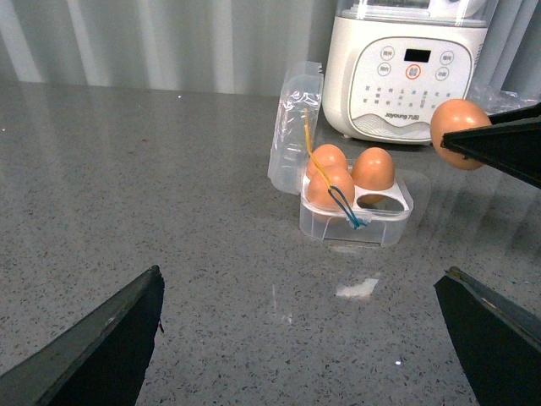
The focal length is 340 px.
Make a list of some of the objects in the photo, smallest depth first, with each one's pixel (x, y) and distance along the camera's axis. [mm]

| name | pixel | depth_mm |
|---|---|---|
| clear plastic egg holder | [384, 222] | 285 |
| white kitchen appliance | [390, 63] | 429 |
| clear plastic bag | [493, 101] | 623 |

